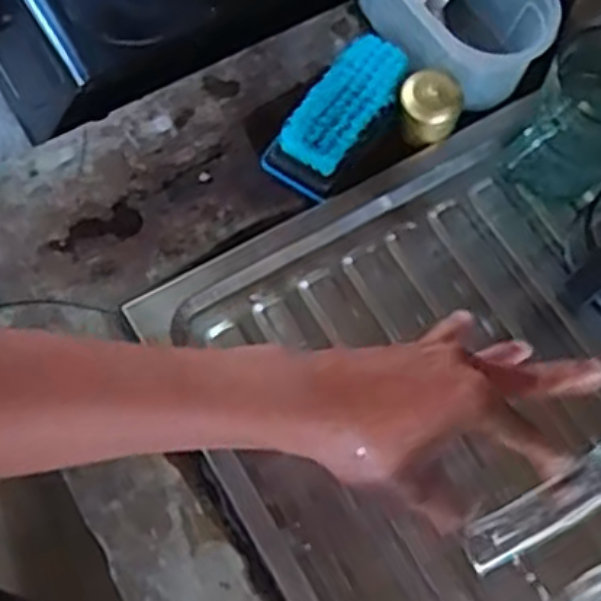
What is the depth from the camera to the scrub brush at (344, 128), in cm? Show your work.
Opposite edges: (400, 49), (284, 185)
True size parallel to the image plane ≈ 13.2 cm
Size in pixels = √((400 − 284)² + (185 − 49)²) = 179 px
Focal length ≈ 900 px
Distance from the camera = focal length × true size ÷ size in pixels = 900 × 13.2 ÷ 179 = 66.4 cm
